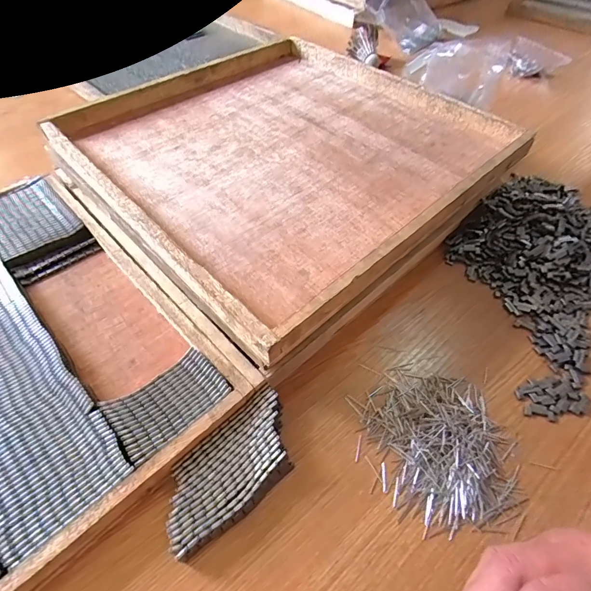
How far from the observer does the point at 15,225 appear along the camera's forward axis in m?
0.395

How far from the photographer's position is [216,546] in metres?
0.245

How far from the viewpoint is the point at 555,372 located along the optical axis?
322 millimetres

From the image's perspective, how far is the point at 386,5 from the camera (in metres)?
0.825

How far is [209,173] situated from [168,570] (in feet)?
1.122

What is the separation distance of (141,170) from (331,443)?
0.332m

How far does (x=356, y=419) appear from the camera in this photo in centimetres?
29.8

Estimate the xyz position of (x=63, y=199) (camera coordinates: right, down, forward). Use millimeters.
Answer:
(-267, -111, 421)

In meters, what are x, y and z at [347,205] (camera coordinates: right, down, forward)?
(0.051, -0.088, 0.359)

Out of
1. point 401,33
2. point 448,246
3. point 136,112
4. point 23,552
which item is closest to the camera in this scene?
point 23,552

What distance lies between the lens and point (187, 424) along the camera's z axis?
27.0 centimetres

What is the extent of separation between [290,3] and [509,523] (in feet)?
3.981

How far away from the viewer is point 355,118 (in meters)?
0.467

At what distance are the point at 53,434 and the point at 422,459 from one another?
271 mm

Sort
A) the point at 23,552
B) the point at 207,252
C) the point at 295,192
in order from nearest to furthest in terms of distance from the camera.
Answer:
1. the point at 23,552
2. the point at 207,252
3. the point at 295,192

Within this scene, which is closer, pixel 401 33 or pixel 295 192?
pixel 295 192

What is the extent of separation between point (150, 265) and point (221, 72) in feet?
1.122

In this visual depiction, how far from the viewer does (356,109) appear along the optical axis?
18.96 inches

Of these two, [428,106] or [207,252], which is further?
[428,106]

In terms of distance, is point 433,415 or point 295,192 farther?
point 295,192

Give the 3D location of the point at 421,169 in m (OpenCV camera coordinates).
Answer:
(0.136, -0.137, 0.396)

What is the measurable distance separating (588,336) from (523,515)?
0.186 m

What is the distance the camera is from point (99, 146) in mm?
418
